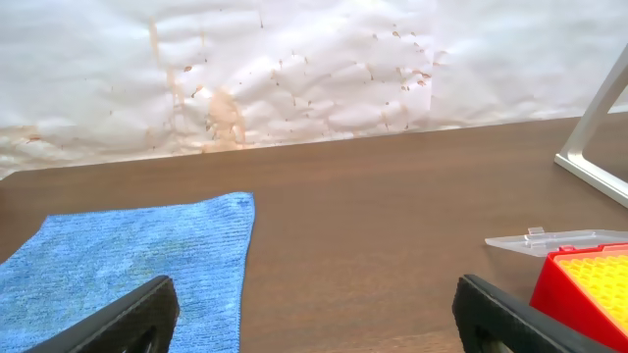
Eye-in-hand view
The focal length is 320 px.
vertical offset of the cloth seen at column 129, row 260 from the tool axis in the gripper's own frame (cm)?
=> The up/down move of the end effector in its own frame that lines it up with the cloth seen at column 129, row 260 is 17.7 centimetres down.
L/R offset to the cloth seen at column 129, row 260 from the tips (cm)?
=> Around 22.2 centimetres left.
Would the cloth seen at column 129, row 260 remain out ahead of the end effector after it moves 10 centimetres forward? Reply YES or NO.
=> YES.
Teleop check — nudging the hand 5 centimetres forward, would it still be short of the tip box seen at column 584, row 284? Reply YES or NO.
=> YES.
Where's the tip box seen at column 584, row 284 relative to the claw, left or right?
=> Looks like right.
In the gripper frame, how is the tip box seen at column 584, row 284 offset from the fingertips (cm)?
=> It's 19.5 centimetres right, 9.8 centimetres down and 11.3 centimetres forward in the gripper's frame.
